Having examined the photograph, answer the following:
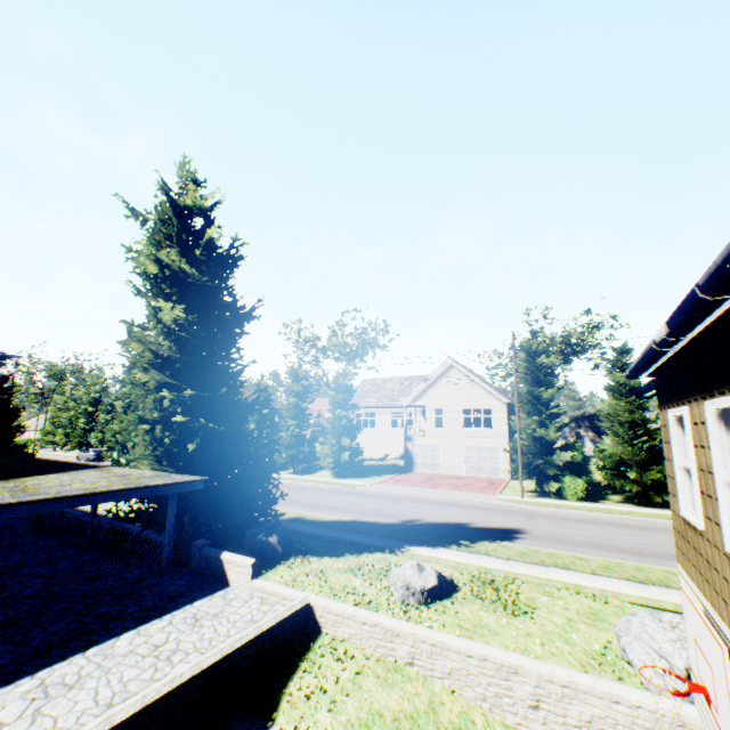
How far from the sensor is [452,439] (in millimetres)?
35312

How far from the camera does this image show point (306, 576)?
38.8 feet

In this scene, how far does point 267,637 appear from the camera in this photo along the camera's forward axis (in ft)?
27.0

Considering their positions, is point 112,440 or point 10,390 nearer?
point 10,390

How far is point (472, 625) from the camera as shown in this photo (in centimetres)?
927

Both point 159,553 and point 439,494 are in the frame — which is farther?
point 439,494

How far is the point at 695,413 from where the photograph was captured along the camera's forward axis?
470cm

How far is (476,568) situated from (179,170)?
59.3 feet

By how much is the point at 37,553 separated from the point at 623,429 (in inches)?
1226

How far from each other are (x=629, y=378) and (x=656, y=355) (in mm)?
2559

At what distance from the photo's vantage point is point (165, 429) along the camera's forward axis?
1344 centimetres

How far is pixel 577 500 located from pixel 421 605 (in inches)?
768

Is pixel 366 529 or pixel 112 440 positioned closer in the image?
pixel 366 529

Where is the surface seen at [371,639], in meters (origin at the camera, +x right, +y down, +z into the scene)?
(0.15, 6.46, 8.60)

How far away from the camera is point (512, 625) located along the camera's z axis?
9.25 m

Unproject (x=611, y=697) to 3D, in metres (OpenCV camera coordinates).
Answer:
(4.28, 5.77, 6.33)

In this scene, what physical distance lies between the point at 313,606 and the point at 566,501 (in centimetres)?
2129

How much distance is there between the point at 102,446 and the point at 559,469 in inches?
2630

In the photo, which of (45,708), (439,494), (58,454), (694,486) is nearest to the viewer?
(694,486)

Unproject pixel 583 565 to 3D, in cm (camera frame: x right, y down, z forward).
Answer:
(766, 702, 1280)

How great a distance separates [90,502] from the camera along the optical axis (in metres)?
9.74

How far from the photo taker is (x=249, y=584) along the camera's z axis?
34.9 ft

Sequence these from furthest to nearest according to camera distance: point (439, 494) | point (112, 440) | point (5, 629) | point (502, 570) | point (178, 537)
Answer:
point (112, 440) > point (439, 494) > point (178, 537) > point (502, 570) > point (5, 629)
